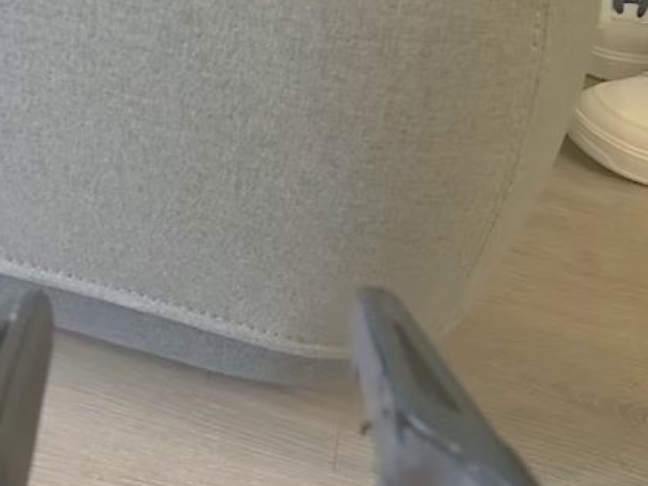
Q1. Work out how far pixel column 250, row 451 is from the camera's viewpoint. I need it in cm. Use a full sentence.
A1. Pixel column 250, row 451 has a depth from the camera of 47.1 cm.

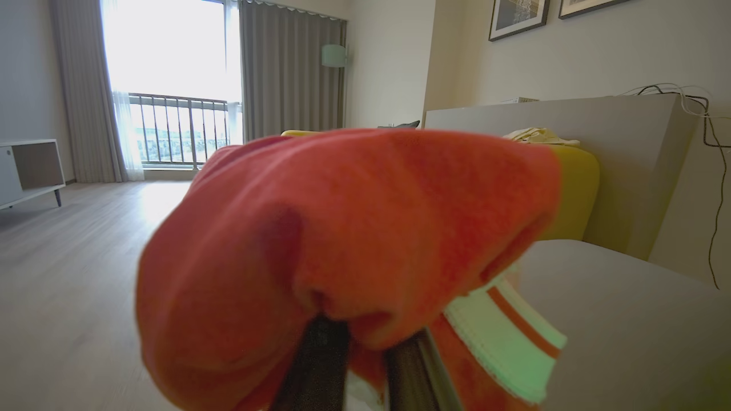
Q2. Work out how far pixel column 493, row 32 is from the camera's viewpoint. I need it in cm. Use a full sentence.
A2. Pixel column 493, row 32 has a depth from the camera of 193.1 cm.

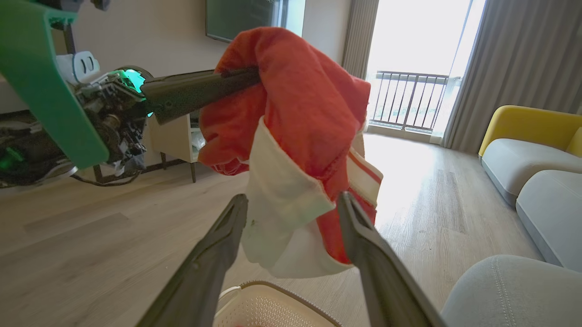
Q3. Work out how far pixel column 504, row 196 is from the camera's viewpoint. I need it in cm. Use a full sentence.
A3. Pixel column 504, row 196 has a depth from the camera of 145.5 cm.

